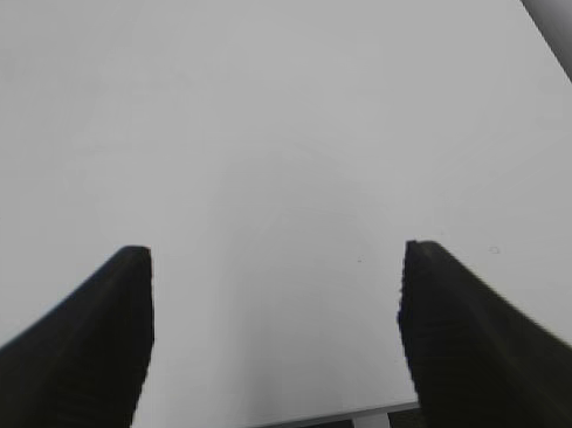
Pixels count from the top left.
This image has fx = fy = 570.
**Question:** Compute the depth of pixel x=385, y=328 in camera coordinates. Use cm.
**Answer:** Roughly 35.4 centimeters.

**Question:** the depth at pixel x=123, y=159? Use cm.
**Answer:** Roughly 42.0 centimeters.

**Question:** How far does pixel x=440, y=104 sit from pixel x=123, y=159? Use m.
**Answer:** Roughly 0.249 meters.

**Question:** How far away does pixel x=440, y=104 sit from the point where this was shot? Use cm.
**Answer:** Roughly 45.2 centimeters.

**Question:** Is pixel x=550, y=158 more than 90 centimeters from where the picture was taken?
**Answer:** No.

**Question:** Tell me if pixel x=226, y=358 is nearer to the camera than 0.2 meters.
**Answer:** No.

